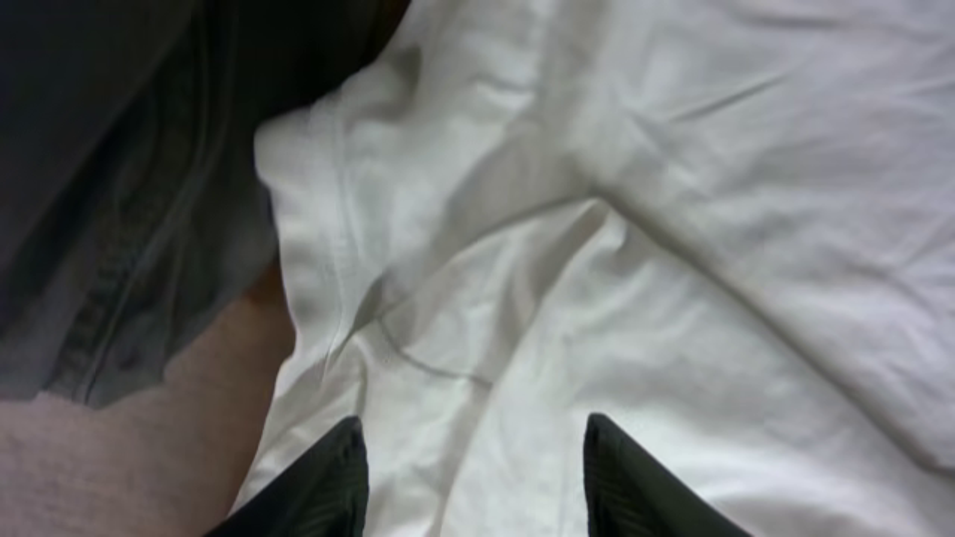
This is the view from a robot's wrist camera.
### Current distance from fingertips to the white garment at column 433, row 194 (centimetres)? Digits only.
6.9

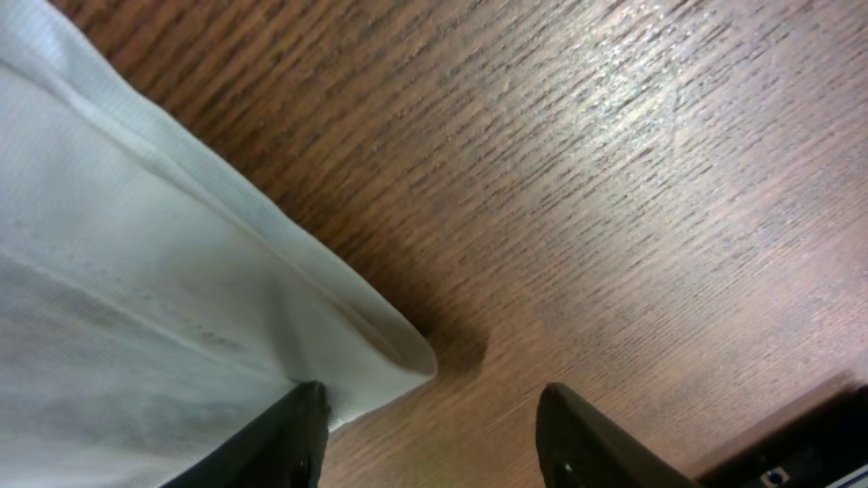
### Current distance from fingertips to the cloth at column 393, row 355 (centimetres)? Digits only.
1.3

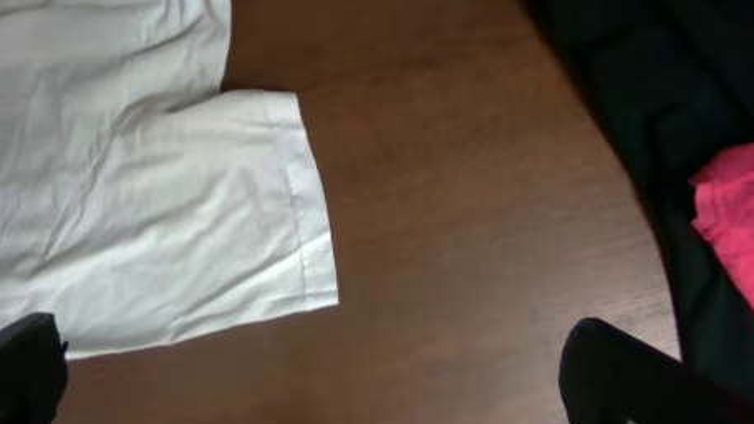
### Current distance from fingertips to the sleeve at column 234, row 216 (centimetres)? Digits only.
27.2

